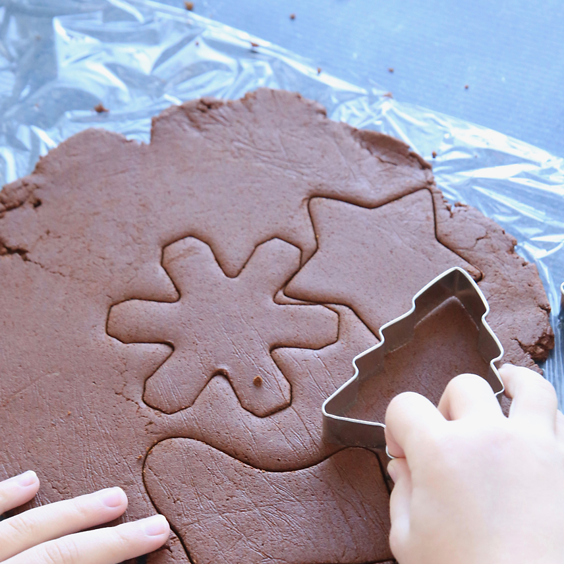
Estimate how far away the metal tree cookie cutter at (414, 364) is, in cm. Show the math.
Opposite edges: (323, 429), (503, 348)
Physical size parallel to the image plane ~ 6.7 cm
Size in pixels = sqrt((503 - 323)**2 + (429 - 348)**2) = 197 px
Focal length ~ 1800 px
Depth = focal length * physical size / size in pixels = 1800 * 6.7 / 197 = 61.2 cm
